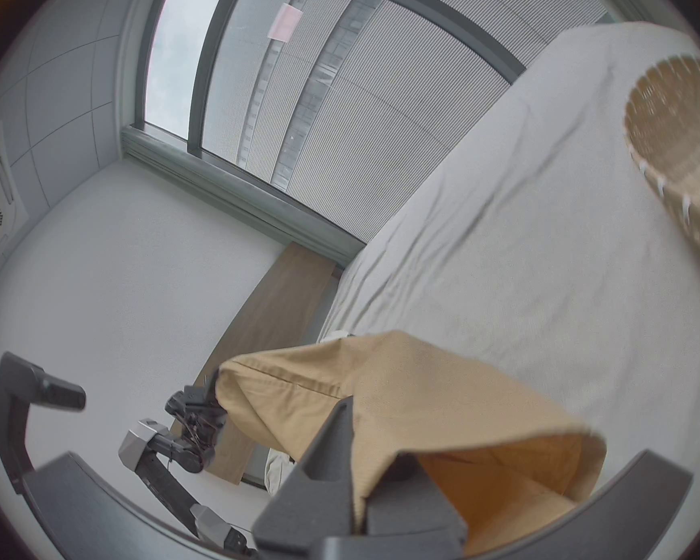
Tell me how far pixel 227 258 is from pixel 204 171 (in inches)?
26.90

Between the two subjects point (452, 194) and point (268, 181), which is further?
point (268, 181)

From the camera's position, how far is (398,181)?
1200 mm

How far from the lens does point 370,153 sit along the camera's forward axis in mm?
1134

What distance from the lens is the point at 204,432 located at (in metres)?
0.27

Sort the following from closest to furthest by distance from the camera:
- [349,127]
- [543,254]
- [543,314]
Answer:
1. [543,314]
2. [543,254]
3. [349,127]

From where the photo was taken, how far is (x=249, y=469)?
2.289 feet

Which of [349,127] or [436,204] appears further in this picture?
[349,127]

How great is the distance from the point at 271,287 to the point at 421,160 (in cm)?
118.9

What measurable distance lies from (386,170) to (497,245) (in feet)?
3.45

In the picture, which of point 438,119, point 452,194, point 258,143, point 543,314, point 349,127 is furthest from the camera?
point 258,143

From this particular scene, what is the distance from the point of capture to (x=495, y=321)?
25.1 centimetres

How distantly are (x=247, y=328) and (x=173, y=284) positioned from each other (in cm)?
55.7

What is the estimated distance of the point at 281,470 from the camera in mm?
598

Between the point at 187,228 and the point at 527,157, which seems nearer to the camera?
the point at 527,157

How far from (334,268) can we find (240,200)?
0.87 metres

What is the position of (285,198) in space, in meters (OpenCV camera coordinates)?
(-0.482, -0.614, 1.478)

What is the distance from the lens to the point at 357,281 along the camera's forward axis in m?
1.10

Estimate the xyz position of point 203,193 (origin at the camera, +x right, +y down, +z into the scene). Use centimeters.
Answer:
(-116.1, -69.2, 140.0)

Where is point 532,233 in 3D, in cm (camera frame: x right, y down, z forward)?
(28.0, -7.6, 25.1)

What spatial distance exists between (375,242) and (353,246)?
0.30 meters

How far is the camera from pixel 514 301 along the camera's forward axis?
0.23m

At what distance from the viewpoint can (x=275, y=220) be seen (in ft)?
4.70
